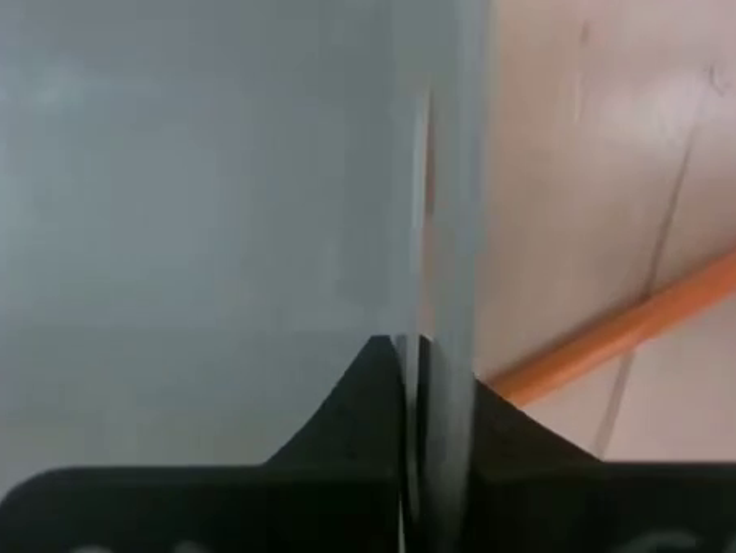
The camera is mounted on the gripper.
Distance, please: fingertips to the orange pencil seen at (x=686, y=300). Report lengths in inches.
2.5 inches.

